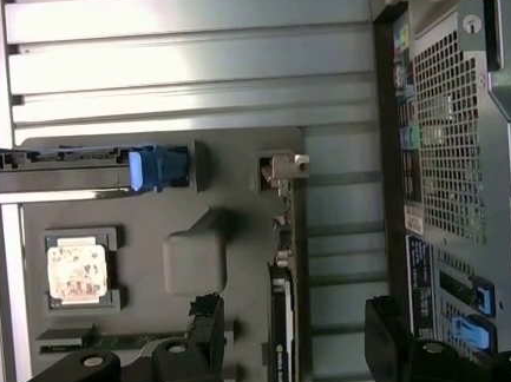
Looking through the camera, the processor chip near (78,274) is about 0.342 m away.
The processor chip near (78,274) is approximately 0.044 m in width.
